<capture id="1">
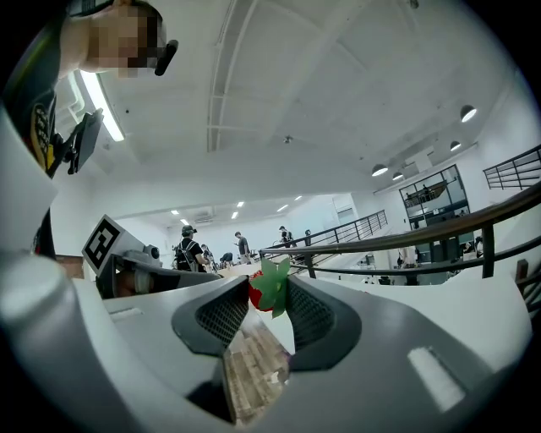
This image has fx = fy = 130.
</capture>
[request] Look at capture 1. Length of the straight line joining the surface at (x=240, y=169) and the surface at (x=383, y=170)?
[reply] About 13.7 ft
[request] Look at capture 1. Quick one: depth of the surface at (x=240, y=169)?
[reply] About 9.7 ft
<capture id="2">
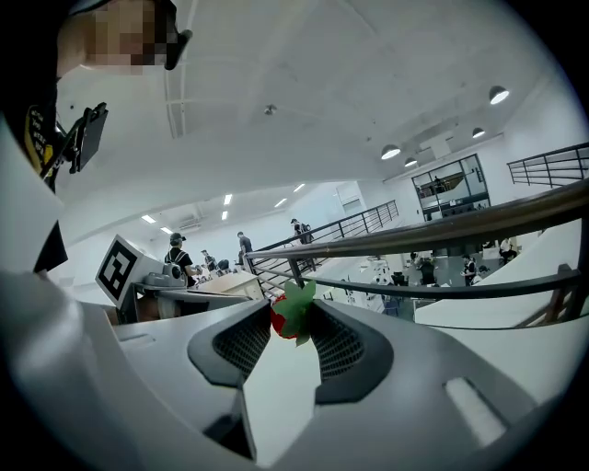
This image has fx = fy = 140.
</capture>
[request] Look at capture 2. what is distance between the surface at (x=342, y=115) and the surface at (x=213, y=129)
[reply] About 10.5 ft
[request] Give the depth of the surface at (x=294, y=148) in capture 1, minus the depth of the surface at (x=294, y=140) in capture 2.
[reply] 2.0 ft
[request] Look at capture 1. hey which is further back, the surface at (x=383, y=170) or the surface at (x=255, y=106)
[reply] The surface at (x=383, y=170)
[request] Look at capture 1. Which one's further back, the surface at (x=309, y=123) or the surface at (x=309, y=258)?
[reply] The surface at (x=309, y=123)
